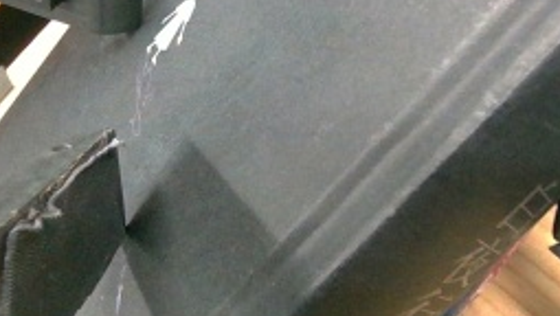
Operator: What's the camera depth reading for the spot at pixel (233, 251)? Measure in m.
Robot: 0.074
Operator: Check which of the spot at pixel (194, 58) and the spot at pixel (402, 292) is farther from the camera.
Robot: spot at pixel (194, 58)
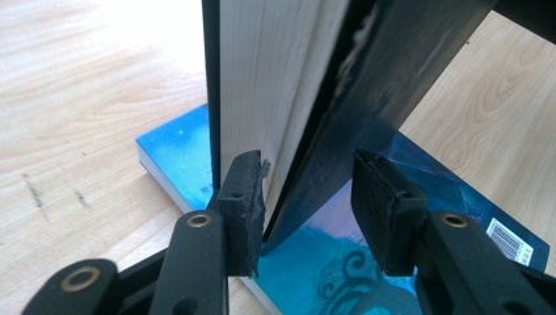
Operator: What's the camera depth reading for the spot at pixel (38, 54)? Measure in m.
Robot: 0.251
Operator: Check which of the spot at pixel (278, 116) and the spot at pixel (323, 205) is farther from the camera.
Robot: spot at pixel (323, 205)
